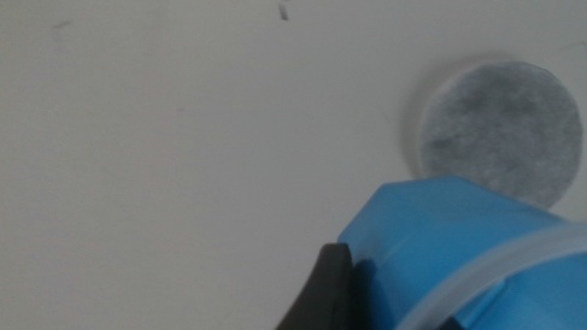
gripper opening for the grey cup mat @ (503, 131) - 87mm.
